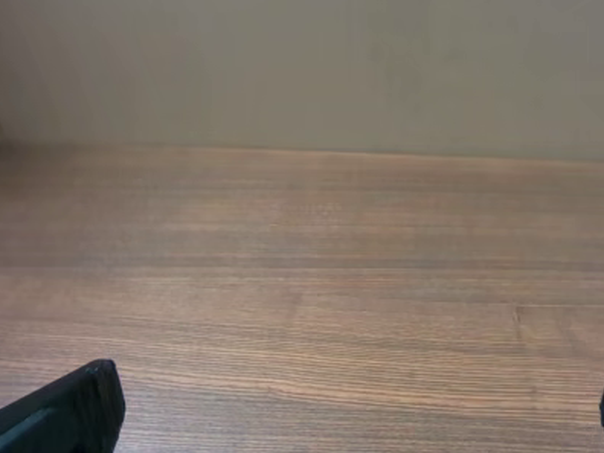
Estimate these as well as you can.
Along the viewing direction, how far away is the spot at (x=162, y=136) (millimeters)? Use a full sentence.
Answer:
From where the picture was taken, the spot at (x=162, y=136) is about 684 mm away.
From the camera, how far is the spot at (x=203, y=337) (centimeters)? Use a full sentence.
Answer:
Looking through the camera, the spot at (x=203, y=337) is about 35.9 cm away.
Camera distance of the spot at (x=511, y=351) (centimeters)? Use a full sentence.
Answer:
Along the camera's viewing axis, the spot at (x=511, y=351) is 31.9 cm out.
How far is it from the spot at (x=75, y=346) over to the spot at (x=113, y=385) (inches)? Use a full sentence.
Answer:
From the spot at (x=75, y=346) to the spot at (x=113, y=385) it is 11.6 in.
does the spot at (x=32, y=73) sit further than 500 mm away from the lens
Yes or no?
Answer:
Yes
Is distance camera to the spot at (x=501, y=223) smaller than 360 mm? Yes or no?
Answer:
No
